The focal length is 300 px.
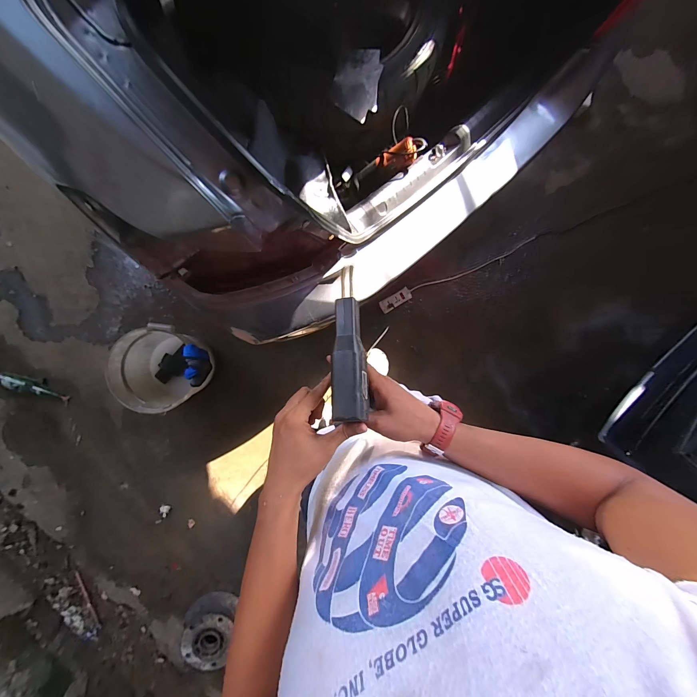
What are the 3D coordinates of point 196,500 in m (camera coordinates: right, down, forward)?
(-0.714, 0.710, 1.393)

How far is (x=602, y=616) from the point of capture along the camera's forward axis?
17.6cm

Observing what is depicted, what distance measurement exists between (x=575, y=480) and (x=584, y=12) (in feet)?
3.57

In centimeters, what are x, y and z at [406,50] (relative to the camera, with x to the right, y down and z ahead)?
(13.9, -71.9, 71.8)

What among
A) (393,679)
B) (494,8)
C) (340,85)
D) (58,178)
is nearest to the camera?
(393,679)

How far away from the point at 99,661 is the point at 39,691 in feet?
0.70

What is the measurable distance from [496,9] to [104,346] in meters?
1.85

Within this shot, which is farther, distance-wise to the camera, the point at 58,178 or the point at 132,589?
the point at 132,589

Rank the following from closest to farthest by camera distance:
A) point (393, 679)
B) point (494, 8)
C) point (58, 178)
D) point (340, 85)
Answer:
point (393, 679) → point (58, 178) → point (340, 85) → point (494, 8)

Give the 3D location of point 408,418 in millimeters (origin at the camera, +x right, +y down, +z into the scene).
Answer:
(80, 93, 399)

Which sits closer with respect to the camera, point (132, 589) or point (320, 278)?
point (320, 278)

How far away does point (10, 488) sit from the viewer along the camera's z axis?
128.6cm

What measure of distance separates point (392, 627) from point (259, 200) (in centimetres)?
50.0

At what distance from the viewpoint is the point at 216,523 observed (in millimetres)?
1395

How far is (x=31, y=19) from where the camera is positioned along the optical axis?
0.31 metres

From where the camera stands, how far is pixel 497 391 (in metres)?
1.52

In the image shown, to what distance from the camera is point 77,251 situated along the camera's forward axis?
1.34m

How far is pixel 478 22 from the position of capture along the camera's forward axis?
82.0 cm

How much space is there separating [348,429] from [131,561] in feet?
5.39

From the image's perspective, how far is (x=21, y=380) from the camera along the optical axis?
128.0 cm

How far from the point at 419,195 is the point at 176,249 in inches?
24.26

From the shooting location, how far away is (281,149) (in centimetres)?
77.4

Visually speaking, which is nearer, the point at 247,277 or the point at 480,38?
the point at 247,277
